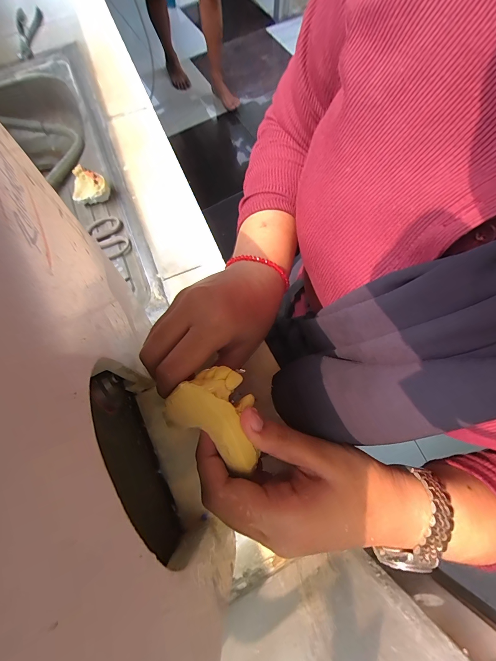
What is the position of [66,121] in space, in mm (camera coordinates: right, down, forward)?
(-441, -509, 711)

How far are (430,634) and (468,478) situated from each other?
88mm

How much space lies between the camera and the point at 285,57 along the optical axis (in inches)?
74.71

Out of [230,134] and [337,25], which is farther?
[230,134]

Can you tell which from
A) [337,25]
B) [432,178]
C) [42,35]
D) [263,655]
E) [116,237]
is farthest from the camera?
[42,35]

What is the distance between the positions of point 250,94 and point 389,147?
2.168 meters

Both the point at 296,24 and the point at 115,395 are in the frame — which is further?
the point at 296,24

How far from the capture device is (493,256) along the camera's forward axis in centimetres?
12.1

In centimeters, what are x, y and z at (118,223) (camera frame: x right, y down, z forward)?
(-22.1, -18.3, 50.0)

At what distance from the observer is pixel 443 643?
151 millimetres

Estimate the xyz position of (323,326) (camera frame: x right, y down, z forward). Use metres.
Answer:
(0.058, -0.003, 0.225)

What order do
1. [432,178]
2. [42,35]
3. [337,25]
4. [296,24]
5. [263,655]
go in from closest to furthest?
[432,178], [337,25], [263,655], [42,35], [296,24]

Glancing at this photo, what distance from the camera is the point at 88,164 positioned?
53.3 cm

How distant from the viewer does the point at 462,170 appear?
144 mm

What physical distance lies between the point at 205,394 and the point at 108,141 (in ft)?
2.005

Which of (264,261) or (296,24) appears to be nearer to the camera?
(264,261)

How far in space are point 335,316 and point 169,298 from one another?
0.310 m

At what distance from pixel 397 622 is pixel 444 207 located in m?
0.242

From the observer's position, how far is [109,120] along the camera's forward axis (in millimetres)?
565

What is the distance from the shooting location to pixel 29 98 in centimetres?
67.8

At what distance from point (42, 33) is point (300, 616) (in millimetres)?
1092

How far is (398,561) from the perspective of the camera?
0.174 meters

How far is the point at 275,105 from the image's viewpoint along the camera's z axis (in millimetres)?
295
